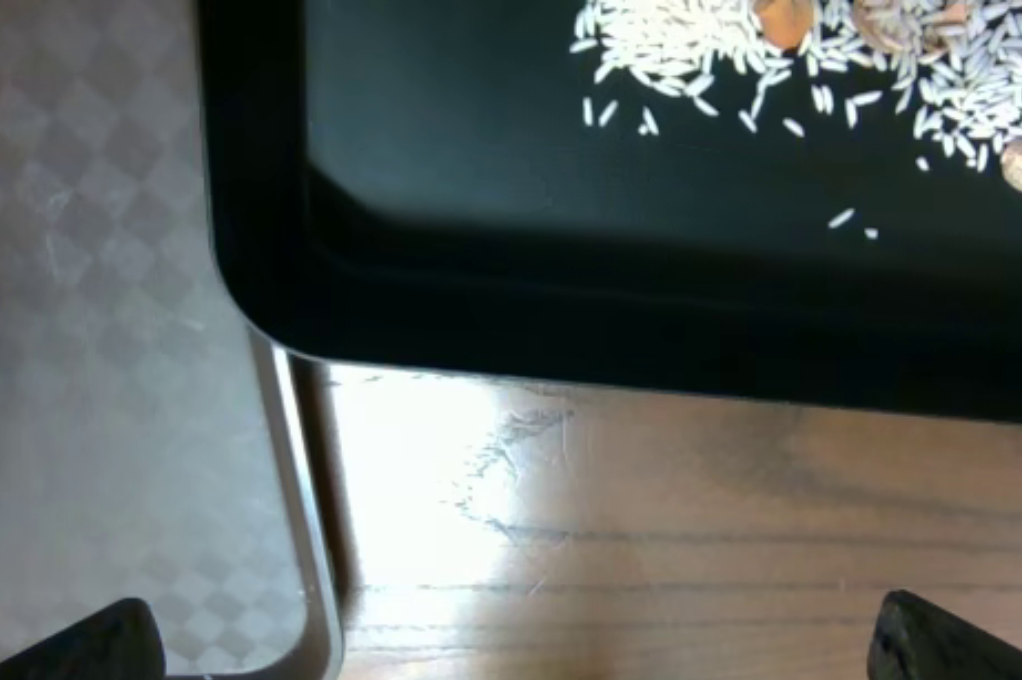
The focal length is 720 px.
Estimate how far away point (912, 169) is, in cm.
18.2
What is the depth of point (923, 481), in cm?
22.7
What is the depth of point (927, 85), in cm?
17.0
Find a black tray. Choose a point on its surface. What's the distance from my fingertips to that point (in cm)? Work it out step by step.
Where the fingertips would meet: at (499, 659), depth ≈ 9.5 cm
Black tray: at (460, 233), depth ≈ 19.0 cm
Forward = object depth − fingertip depth = 19.0 − 9.5 = 9.5 cm
Right of the fingertips ≈ -1.1 cm
Down from the fingertips ≈ -7.8 cm
Straight-line distance = √(forward² + right² + down²) = √(9.5² + (-1.1)² + (-7.8)²) = 12.3 cm
